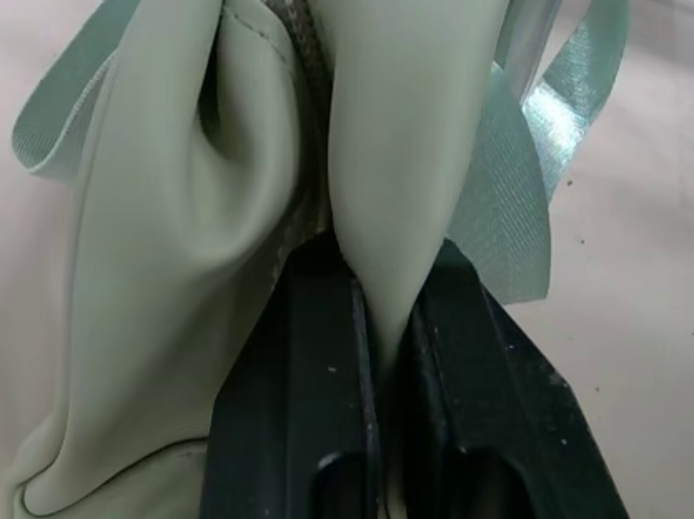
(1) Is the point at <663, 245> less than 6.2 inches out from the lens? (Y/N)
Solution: N.
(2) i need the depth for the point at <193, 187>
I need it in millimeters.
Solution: ~75 millimeters.
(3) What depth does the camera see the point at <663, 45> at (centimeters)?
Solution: ~34 centimeters.
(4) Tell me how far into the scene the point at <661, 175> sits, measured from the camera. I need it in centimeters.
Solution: ~28 centimeters.
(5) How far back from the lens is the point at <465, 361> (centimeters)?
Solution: ~6 centimeters.
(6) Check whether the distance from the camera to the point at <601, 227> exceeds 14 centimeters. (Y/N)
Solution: Y.
